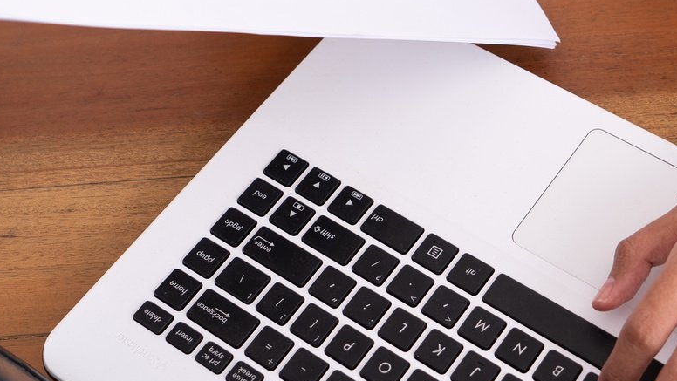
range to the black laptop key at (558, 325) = 55 cm
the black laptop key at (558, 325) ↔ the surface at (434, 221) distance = 7 cm
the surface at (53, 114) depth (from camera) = 65 cm
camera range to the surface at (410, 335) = 55 cm
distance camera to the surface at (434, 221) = 59 cm
